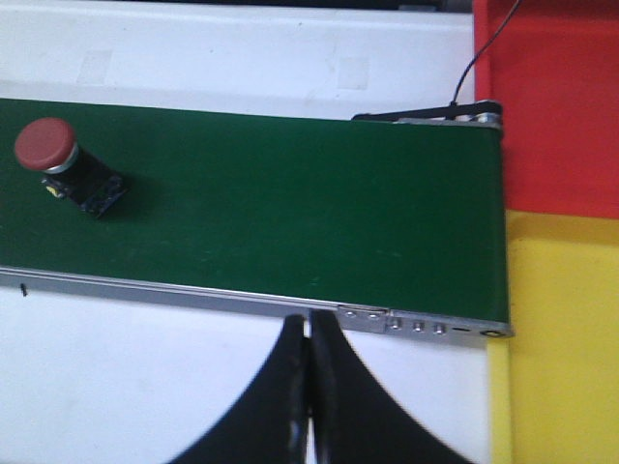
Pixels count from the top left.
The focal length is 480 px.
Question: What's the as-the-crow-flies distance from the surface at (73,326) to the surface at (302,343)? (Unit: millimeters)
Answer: approx. 369 mm

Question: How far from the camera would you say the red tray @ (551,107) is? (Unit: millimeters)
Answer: approx. 443 mm

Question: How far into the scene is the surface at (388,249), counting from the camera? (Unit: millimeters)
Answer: approx. 332 mm

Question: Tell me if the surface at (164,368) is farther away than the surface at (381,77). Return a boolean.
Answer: false

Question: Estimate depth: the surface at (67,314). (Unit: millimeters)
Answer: approx. 407 mm

